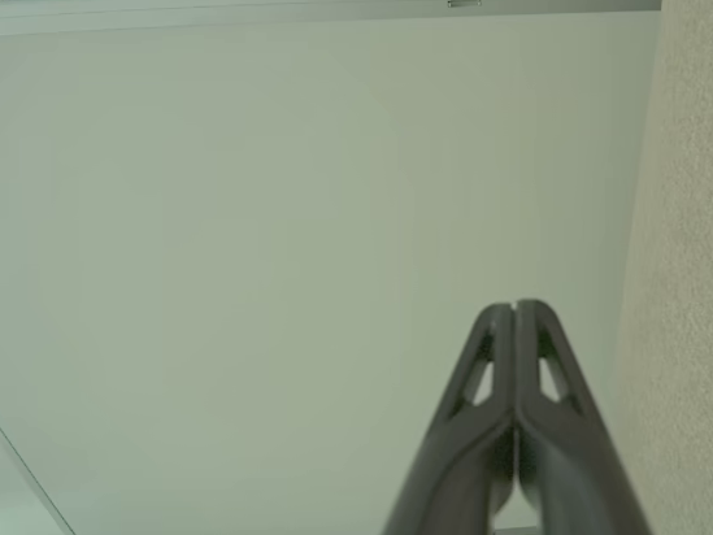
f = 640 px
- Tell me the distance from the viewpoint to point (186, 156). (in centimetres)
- 83.6 centimetres, roughly.
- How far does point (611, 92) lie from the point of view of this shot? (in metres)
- Maybe 0.708 metres.
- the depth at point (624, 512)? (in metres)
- I'd say 0.063 metres.
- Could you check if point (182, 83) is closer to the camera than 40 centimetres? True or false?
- False.
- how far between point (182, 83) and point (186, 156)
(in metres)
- They're about 0.092 metres apart.
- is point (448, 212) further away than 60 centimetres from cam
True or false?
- True.
